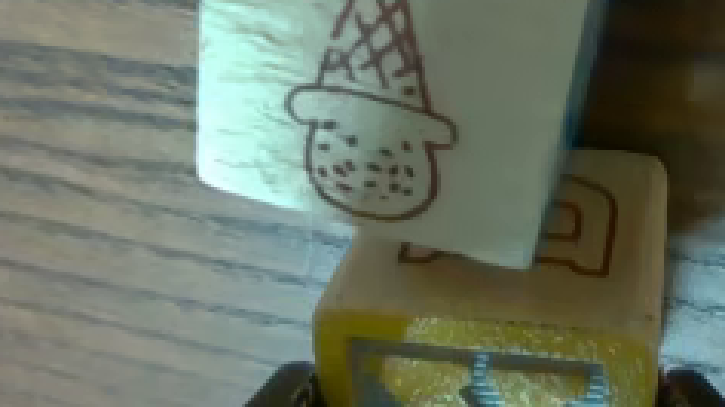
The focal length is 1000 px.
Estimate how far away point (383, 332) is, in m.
0.087
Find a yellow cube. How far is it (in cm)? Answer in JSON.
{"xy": [481, 359], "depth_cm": 8.7}
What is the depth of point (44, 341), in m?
0.146
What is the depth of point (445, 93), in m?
0.077
